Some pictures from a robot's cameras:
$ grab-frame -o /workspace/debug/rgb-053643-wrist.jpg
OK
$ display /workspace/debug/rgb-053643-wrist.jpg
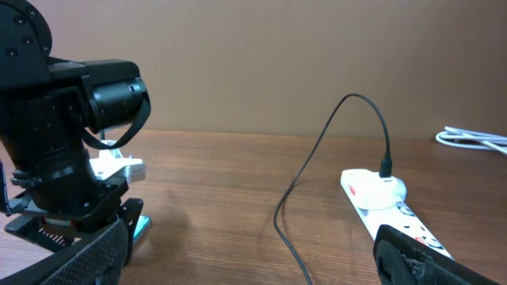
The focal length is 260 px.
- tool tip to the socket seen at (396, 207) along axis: 8.1in.
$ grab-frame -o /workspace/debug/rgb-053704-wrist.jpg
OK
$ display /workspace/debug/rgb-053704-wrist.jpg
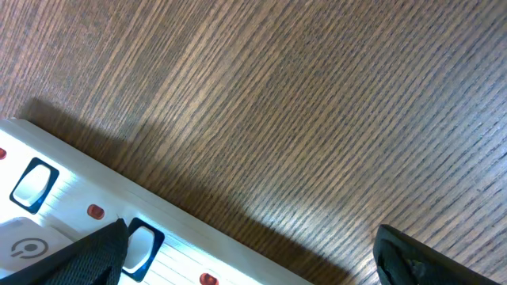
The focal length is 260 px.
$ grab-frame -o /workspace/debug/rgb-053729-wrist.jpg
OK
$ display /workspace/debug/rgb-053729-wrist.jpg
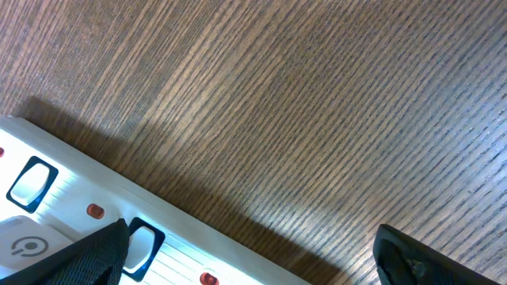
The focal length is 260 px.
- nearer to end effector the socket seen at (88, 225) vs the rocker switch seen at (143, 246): The rocker switch.
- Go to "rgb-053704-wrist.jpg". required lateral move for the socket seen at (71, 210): Left.
